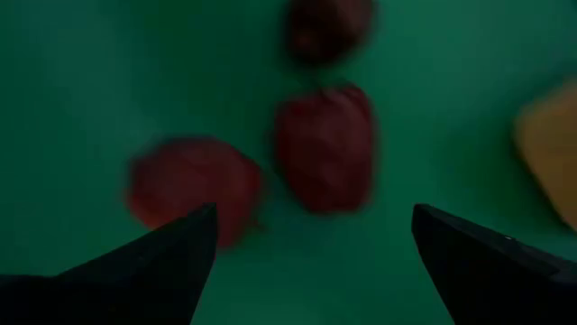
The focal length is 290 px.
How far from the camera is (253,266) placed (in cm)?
20.5

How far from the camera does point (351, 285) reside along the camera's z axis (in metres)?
0.213

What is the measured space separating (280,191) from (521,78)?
24.0 cm

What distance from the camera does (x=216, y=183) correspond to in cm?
16.0

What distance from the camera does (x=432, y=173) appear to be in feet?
0.769

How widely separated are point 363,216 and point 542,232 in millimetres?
156

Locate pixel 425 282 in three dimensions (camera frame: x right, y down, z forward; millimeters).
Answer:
(102, 90, 220)

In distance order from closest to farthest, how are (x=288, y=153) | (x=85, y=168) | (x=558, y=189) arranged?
1. (x=288, y=153)
2. (x=85, y=168)
3. (x=558, y=189)

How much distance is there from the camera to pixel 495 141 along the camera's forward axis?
24.7 cm

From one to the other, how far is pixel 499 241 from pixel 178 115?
7.97 inches

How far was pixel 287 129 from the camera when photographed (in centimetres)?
17.8

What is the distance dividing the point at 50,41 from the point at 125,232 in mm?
148

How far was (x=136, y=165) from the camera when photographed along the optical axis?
166mm

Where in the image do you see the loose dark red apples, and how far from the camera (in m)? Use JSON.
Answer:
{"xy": [325, 148], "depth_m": 0.170}

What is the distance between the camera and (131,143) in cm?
20.6

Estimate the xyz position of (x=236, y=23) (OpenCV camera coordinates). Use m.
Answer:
(-0.043, -0.111, 0.230)

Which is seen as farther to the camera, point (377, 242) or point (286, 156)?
point (377, 242)

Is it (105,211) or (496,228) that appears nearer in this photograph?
(105,211)
